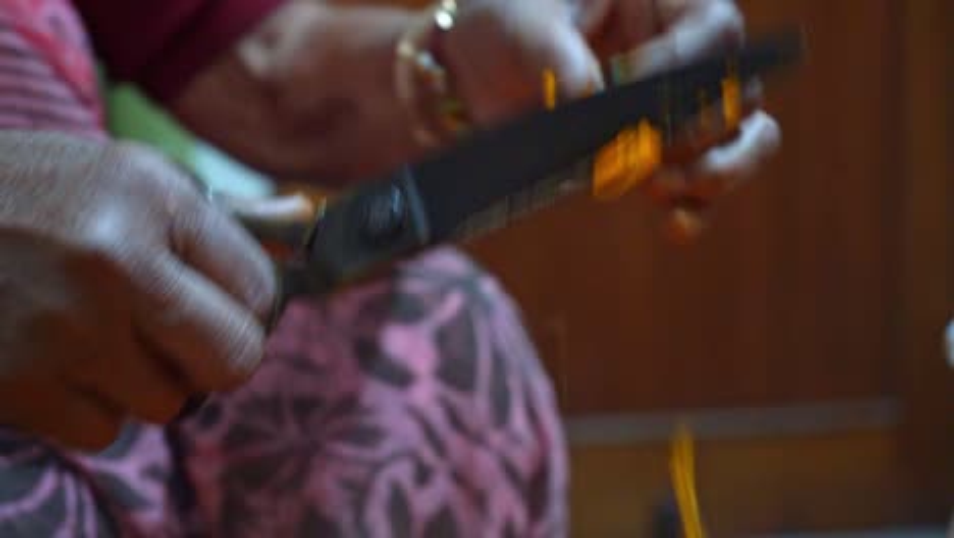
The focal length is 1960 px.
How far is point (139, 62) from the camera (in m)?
0.827
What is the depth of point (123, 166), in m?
0.540
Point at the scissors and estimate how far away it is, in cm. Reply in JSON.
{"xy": [508, 170], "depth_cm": 57.1}
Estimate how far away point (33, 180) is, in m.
0.538
